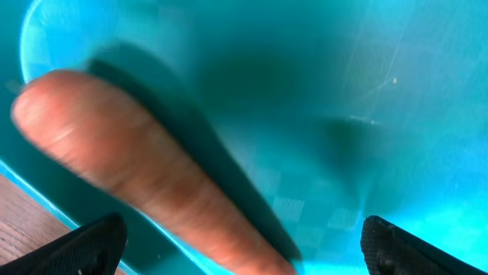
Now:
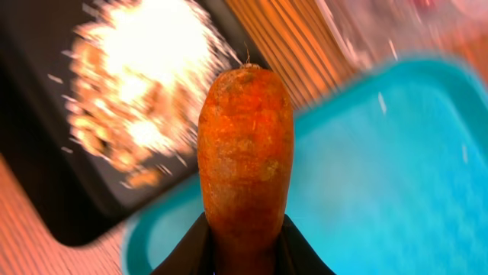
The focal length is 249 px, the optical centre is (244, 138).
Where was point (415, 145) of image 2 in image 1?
out of view
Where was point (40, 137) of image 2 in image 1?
out of view
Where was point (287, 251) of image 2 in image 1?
on the gripper
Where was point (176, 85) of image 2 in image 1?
out of view
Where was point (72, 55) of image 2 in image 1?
out of view
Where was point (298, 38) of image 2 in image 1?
out of view
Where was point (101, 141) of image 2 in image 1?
out of view
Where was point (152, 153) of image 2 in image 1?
out of view
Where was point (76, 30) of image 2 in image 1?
out of view
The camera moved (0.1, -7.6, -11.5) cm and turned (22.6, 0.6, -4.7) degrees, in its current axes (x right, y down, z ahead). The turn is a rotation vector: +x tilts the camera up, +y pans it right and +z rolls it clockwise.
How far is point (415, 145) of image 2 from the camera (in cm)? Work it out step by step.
In image 1: out of view, so can't triangulate
Estimated depth ≈ 18.9 cm
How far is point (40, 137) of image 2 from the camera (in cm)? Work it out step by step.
In image 1: out of view, so can't triangulate
Estimated depth ≈ 20.4 cm
